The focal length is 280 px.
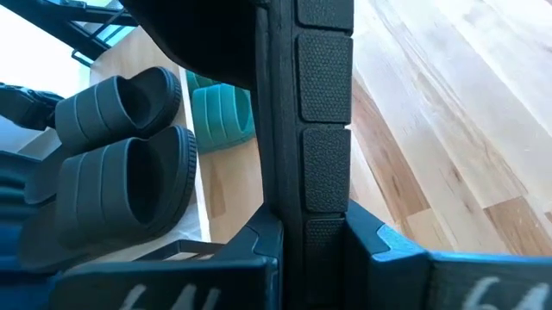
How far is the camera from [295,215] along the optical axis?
80 millimetres

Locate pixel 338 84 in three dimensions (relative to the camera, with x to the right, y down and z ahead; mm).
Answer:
(16, -20, 78)

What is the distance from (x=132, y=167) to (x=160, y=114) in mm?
76

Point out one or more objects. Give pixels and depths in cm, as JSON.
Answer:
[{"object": "blocked tread", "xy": [327, 186], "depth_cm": 8.0}]

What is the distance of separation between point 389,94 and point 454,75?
79 millimetres

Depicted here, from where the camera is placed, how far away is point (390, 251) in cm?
6.1

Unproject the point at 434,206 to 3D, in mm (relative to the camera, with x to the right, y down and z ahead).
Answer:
(174, 58, 316)

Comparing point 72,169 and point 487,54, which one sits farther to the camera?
point 487,54

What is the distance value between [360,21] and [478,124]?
24.2 cm

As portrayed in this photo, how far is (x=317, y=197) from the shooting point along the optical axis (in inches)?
3.13

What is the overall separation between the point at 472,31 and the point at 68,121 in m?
0.516

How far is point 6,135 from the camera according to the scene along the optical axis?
0.874 meters

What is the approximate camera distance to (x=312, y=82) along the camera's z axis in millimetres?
76

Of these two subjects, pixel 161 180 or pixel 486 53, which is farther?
pixel 486 53

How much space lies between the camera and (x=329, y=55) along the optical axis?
0.250 ft

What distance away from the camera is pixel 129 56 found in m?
0.451

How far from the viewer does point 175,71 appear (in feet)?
1.231

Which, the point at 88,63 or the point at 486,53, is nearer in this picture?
the point at 486,53
